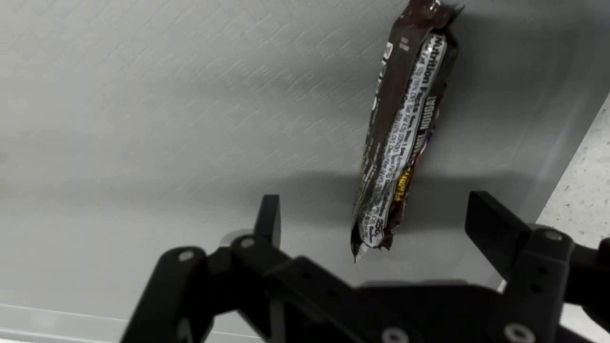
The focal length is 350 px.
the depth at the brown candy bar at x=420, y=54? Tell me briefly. 14.2 cm, roughly.
